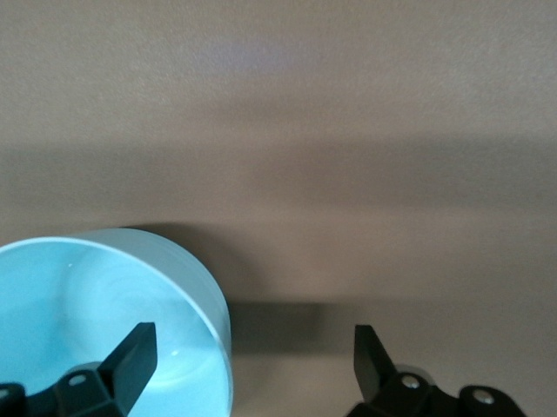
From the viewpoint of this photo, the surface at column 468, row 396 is 4 inches away.
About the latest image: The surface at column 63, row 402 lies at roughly 4 inches from the camera.
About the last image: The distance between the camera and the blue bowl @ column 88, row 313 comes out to 7 inches.
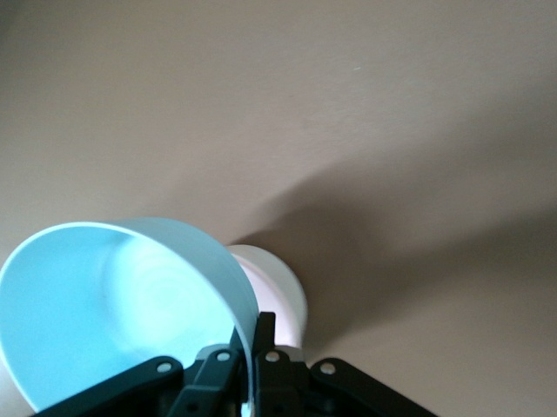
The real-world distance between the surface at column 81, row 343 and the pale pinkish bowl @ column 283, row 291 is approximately 5 inches.
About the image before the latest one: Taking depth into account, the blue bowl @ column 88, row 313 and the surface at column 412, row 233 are 7 inches apart.
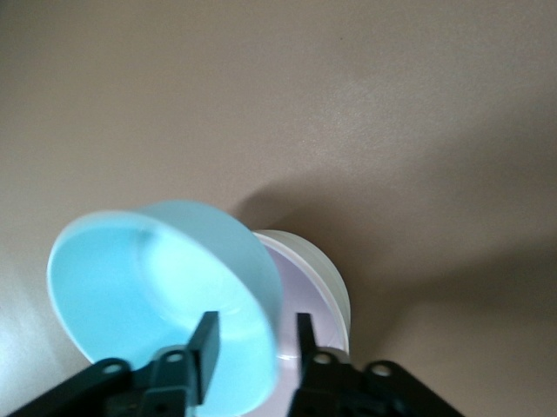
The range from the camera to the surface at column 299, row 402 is 3 inches.
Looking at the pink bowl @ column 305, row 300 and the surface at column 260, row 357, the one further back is the pink bowl @ column 305, row 300.
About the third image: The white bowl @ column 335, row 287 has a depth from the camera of 8 inches.
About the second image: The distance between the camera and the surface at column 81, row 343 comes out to 7 inches.
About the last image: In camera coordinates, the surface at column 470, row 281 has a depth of 7 inches.
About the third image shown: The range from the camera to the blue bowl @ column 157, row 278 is 8 inches.
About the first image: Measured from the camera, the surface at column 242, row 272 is 6 inches away.
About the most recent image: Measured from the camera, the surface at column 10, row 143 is 14 inches away.
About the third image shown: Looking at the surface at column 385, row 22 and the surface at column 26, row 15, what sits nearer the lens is the surface at column 385, row 22.
